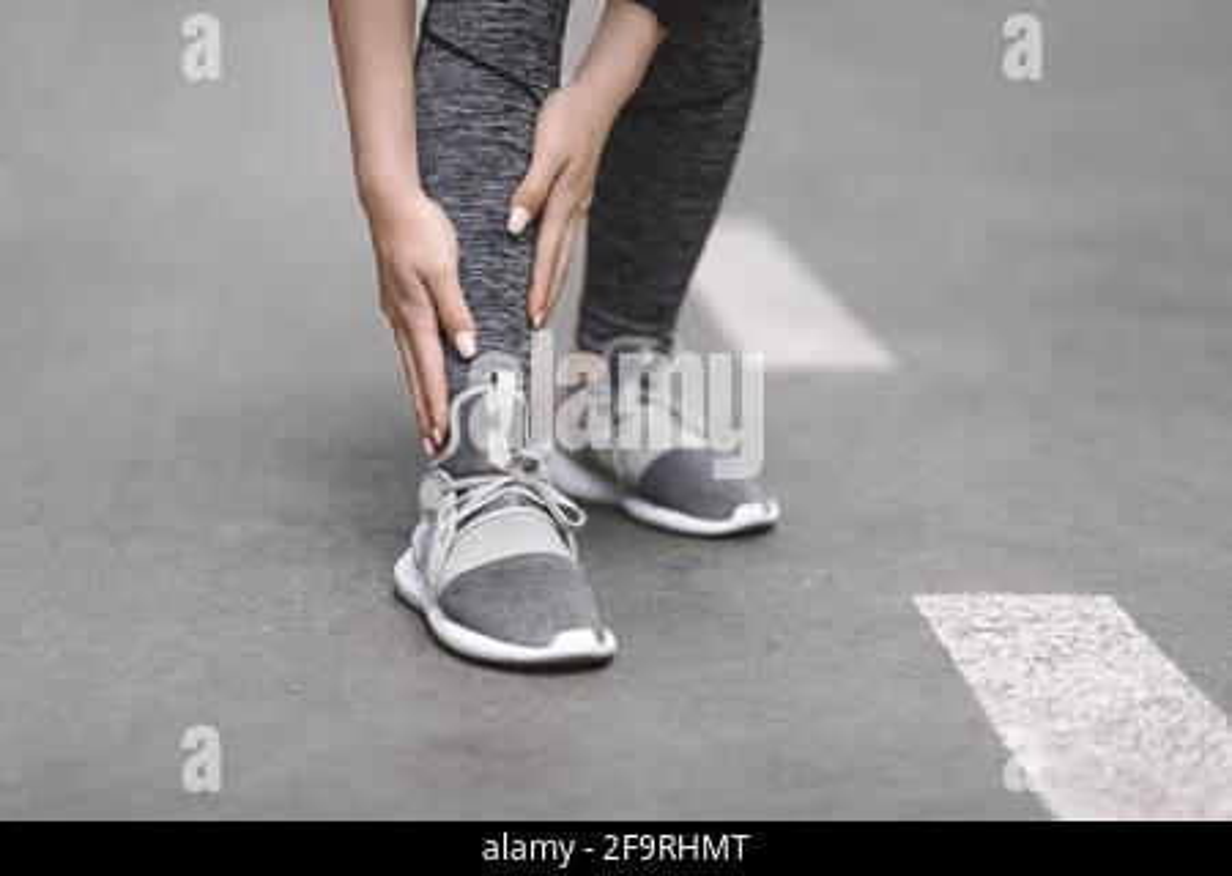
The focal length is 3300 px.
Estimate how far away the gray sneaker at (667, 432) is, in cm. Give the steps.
Edge pixels: (552, 470), (755, 470)
Physical size across the view: about 15.7 cm
Size in the image = 755 - 552 = 203 px
Distance from the camera = focal length * physical size / size in the image = 3300 * 15.7 / 203 = 255.2 cm
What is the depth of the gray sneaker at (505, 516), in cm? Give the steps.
Edge pixels: (482, 356), (559, 666)
Physical size across the view: about 21.9 cm
Size in the image = sqrt((559 - 482)^2 + (666 - 356)^2) = 319 px
Distance from the camera = focal length * physical size / size in the image = 3300 * 21.9 / 319 = 226.6 cm
